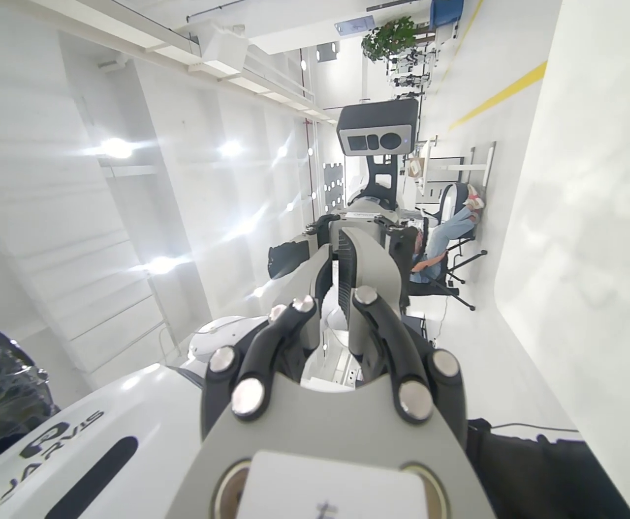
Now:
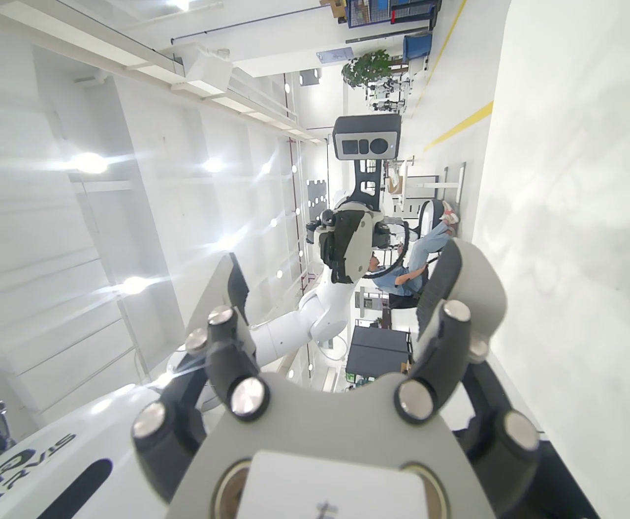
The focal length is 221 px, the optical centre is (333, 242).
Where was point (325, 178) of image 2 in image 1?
[342, 161]
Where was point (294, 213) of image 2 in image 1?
[310, 197]
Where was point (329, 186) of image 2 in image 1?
[346, 169]
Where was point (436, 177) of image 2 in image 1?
[461, 158]
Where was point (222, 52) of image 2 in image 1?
[237, 28]
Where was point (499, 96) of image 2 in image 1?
[551, 61]
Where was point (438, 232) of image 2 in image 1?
[461, 218]
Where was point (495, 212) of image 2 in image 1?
[538, 199]
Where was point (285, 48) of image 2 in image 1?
[301, 20]
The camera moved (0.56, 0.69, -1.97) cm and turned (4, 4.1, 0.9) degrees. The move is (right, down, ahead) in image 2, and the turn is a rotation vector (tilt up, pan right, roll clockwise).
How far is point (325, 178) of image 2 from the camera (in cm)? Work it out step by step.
Same point in image 1: (342, 161)
Lens distortion: small
Without the rotation = (342, 161) rotated by (-4, -4.1, -0.9) degrees = (325, 178)
Disparity in x = 325 - 325 = 0 px, too small to triangulate
Estimated depth ≈ 743.0 cm
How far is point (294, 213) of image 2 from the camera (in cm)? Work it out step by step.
Same point in image 1: (310, 197)
Lens distortion: small
Without the rotation = (310, 197) rotated by (-4, -4.1, -0.9) degrees = (294, 213)
Disparity in x = 294 - 294 = 0 px, too small to triangulate
Estimated depth ≈ 737.5 cm
